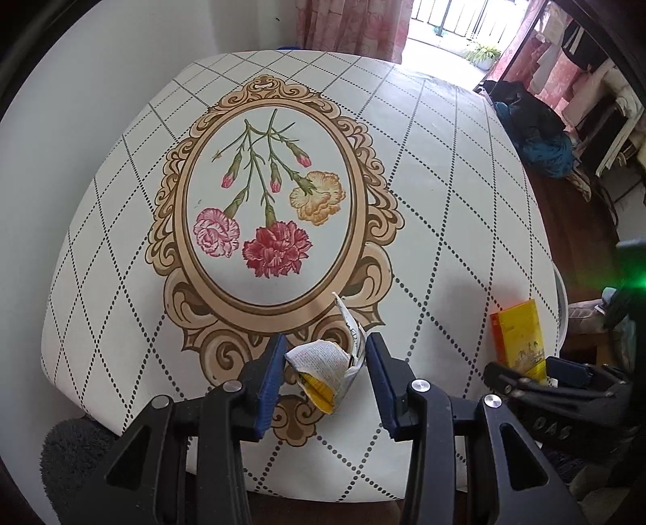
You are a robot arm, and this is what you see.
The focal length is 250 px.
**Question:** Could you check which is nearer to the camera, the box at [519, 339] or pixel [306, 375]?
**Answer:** Pixel [306, 375].

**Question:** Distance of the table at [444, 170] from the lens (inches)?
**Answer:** It's roughly 8.2 in from the lens.

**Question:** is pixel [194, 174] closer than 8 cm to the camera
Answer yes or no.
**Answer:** no

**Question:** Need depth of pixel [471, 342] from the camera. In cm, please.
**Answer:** Maybe 15.7 cm.

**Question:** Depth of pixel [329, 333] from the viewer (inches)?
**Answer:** It's about 6.0 in away.

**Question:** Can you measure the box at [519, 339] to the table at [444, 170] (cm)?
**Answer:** 17.0 cm

